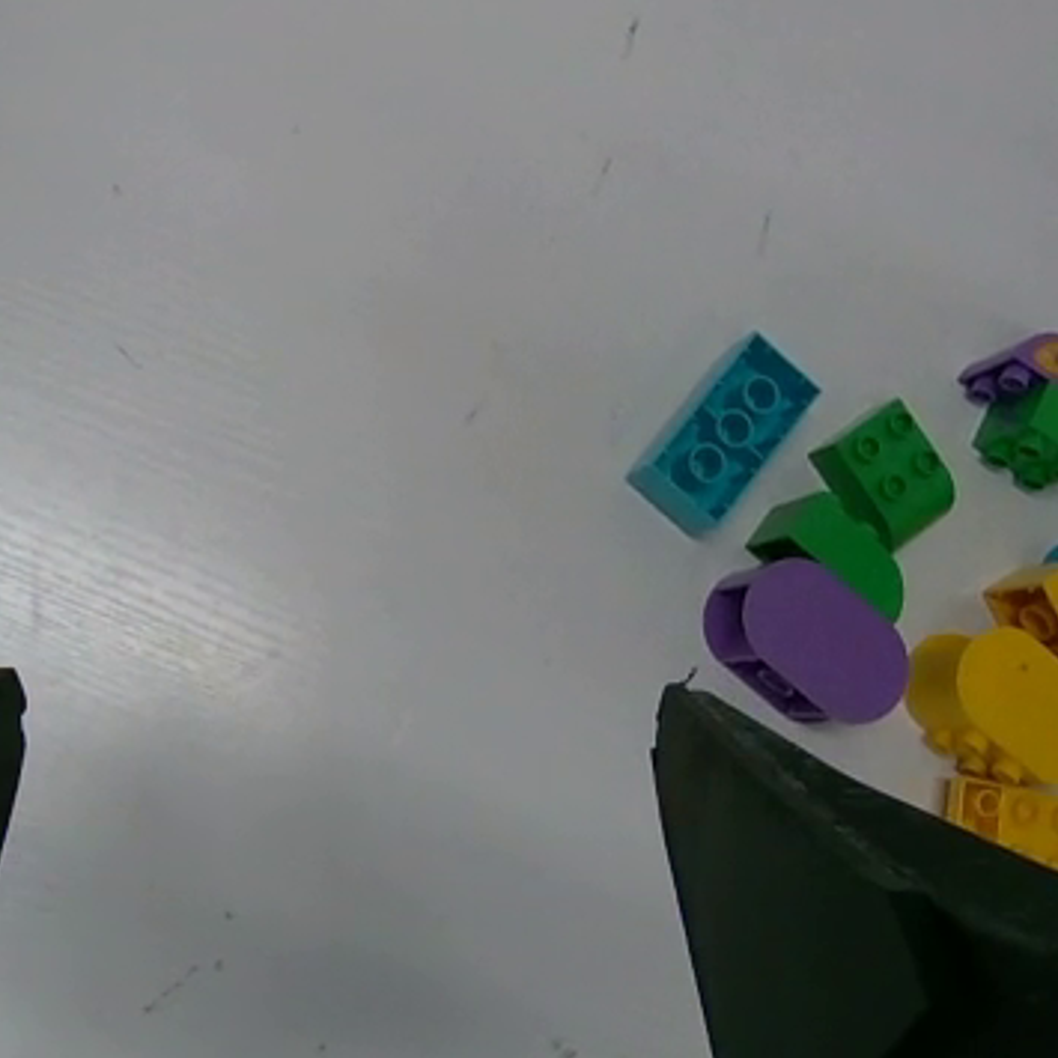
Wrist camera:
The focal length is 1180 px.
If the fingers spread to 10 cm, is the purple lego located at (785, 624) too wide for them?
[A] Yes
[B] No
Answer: B
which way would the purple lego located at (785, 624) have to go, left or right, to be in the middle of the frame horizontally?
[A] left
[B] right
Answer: A
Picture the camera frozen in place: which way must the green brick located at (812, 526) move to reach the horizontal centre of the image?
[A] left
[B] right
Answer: A
